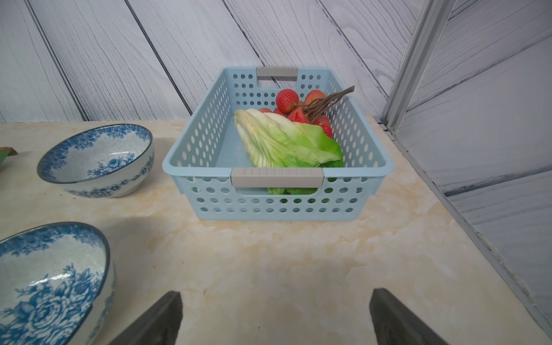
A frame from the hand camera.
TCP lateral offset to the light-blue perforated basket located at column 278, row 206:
0.3 cm to the right
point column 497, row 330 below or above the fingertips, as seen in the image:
below
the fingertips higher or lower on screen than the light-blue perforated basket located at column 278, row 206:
lower
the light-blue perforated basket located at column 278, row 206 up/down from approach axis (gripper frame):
2.4 cm down
